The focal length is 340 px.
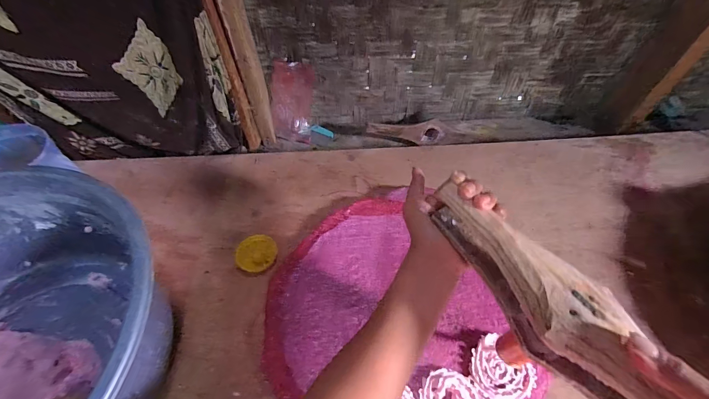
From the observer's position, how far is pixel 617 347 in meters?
0.235

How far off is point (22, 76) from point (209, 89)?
11.72 inches

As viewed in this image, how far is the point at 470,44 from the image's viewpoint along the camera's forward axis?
2.266 feet

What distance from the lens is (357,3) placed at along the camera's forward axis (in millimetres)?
637

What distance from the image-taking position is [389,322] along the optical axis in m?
0.329

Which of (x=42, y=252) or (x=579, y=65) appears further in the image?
(x=579, y=65)

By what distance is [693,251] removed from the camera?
501 millimetres

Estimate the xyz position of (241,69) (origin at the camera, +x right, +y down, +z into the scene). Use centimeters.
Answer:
(-21.9, -25.3, 65.5)

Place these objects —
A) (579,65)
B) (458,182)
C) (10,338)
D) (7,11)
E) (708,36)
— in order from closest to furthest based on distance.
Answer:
1. (458,182)
2. (10,338)
3. (7,11)
4. (708,36)
5. (579,65)

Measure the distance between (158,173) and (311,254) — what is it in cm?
34.1

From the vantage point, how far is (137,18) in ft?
1.652

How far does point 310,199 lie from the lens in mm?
599

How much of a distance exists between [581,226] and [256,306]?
528 mm

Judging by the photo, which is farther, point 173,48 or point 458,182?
point 173,48

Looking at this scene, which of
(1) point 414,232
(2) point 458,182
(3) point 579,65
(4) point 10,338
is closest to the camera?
(2) point 458,182

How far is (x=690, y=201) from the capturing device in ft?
1.780

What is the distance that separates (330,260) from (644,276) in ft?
1.526

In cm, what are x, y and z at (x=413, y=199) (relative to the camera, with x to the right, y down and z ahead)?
(6.5, 0.0, 37.0)

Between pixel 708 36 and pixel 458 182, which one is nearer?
pixel 458 182

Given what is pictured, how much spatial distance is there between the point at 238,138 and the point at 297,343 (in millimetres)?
418

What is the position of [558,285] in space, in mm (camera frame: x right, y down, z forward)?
(161, 68, 266)

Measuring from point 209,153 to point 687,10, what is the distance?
3.076ft

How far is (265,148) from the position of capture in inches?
32.23
